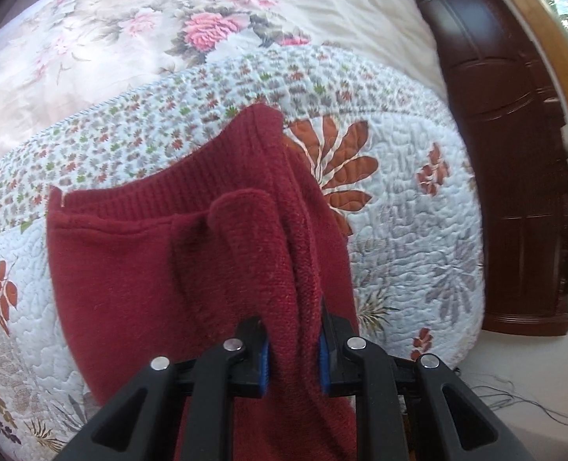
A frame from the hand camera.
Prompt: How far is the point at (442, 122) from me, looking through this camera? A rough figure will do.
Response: 31 cm

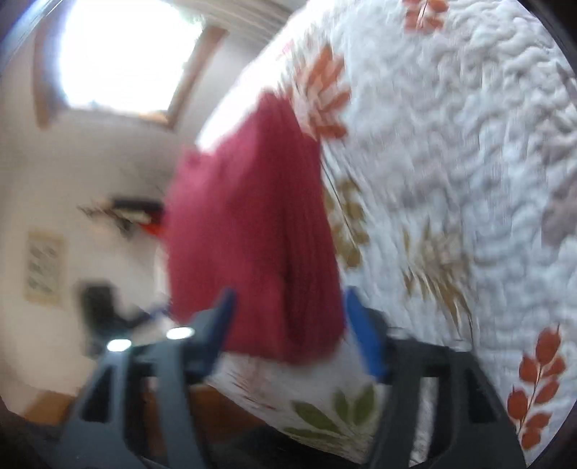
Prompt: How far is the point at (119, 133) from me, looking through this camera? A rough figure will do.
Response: 178 cm

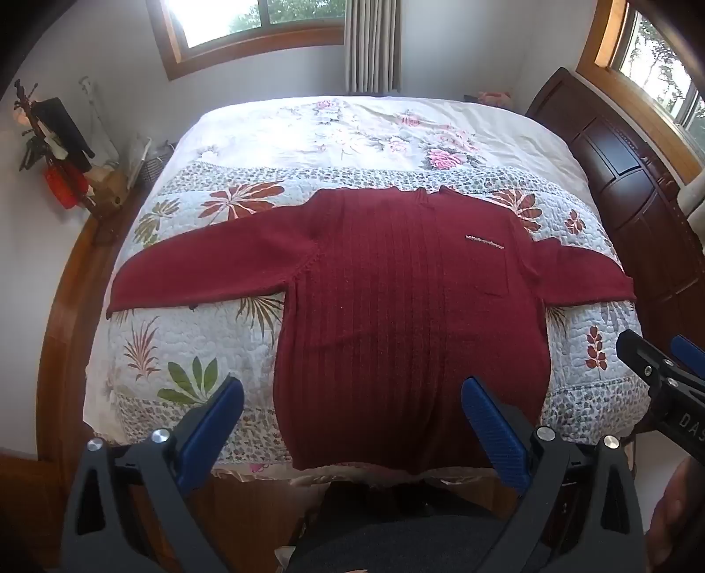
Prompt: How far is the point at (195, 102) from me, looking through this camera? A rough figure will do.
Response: 145 cm

